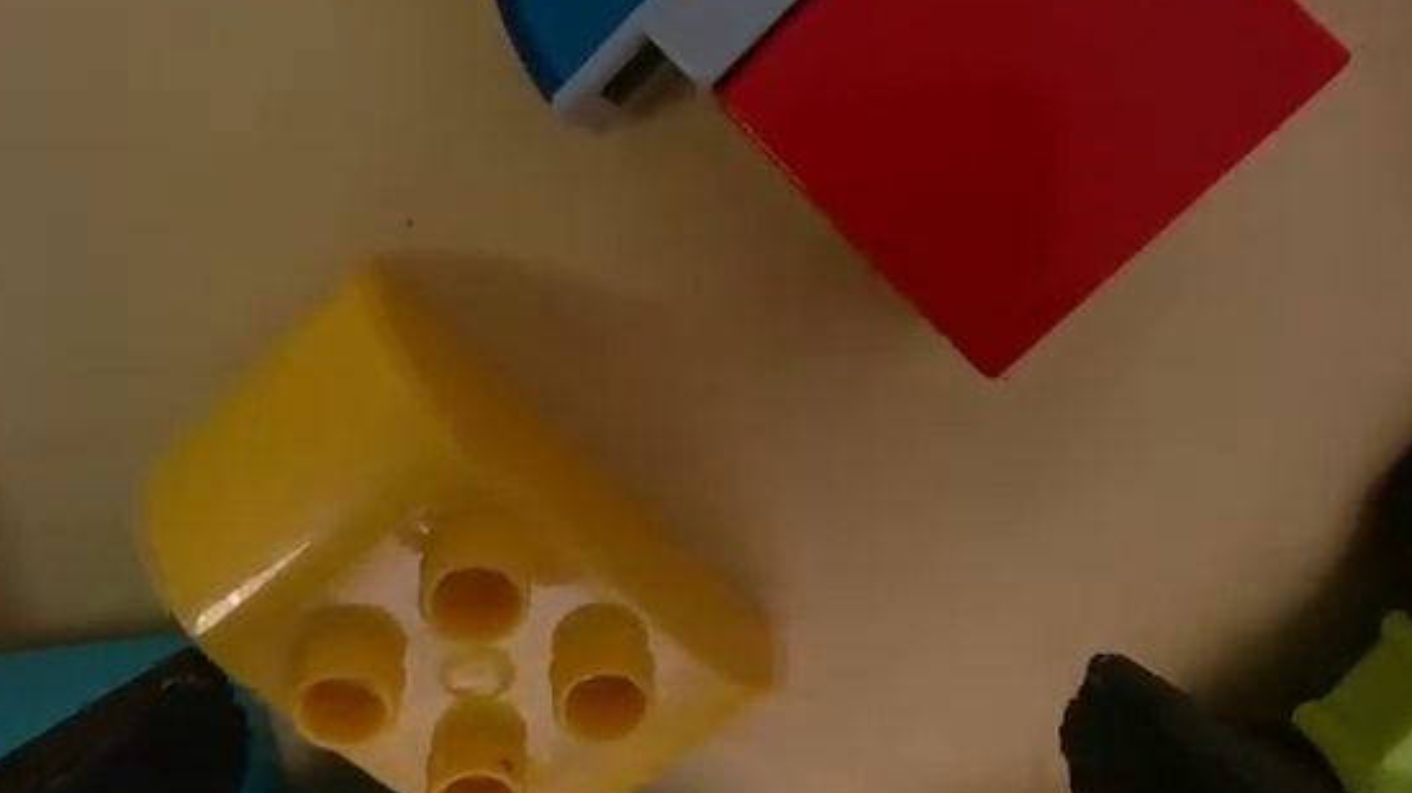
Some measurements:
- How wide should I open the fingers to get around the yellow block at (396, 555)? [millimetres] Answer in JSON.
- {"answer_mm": 37}
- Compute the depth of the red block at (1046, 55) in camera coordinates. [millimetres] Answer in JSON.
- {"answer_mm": 72}
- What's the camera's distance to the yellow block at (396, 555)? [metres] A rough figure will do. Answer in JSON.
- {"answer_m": 0.09}
